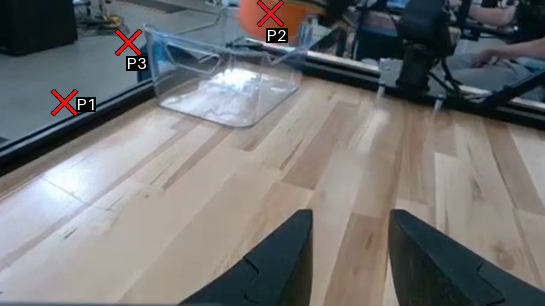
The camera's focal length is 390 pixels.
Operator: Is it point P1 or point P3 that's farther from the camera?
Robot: point P3
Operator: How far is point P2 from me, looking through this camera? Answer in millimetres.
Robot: approx. 430 mm
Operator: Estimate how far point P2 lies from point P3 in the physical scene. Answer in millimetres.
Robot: approx. 3588 mm
